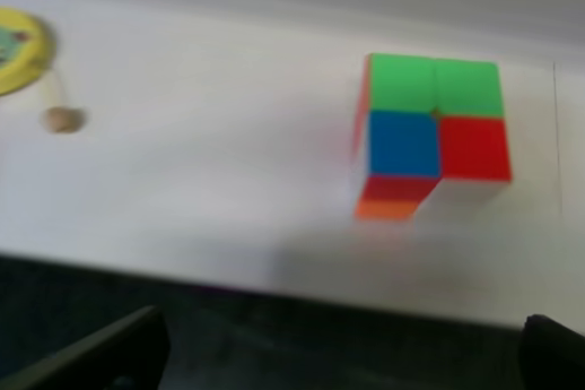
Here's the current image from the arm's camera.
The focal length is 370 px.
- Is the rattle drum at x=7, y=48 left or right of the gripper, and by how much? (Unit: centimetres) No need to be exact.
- Left: 16 centimetres.
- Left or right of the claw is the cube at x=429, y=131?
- Right.
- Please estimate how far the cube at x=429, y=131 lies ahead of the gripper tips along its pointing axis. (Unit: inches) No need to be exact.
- ~2 inches.
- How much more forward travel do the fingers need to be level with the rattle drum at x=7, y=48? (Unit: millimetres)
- ~113 millimetres.
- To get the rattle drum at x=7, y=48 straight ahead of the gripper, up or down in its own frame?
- Up.
